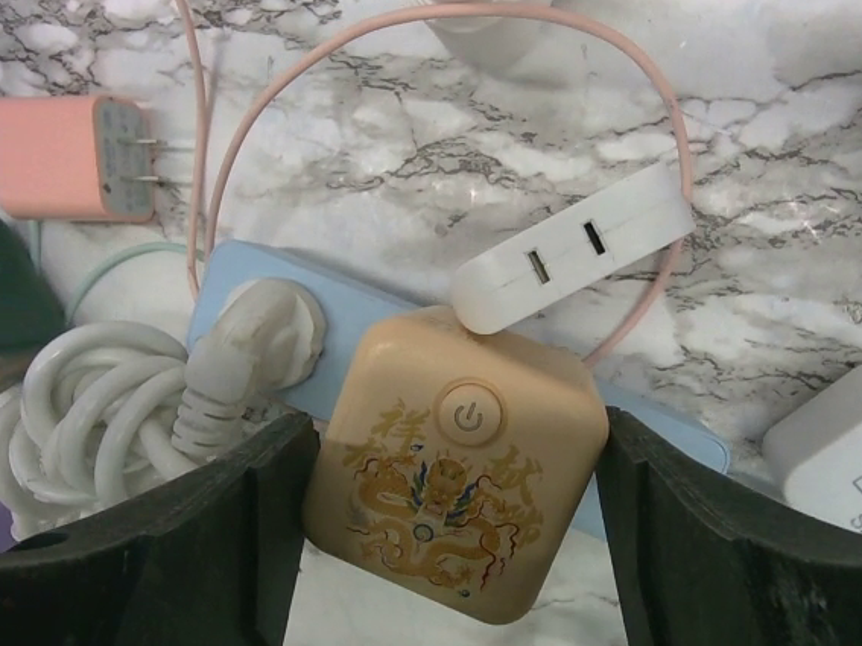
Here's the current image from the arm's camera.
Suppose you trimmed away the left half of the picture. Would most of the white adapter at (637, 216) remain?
yes
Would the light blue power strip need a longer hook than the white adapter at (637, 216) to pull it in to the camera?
yes
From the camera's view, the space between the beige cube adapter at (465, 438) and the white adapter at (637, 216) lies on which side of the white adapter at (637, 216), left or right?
left
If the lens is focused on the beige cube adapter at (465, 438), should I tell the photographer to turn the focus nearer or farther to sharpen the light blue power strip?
farther
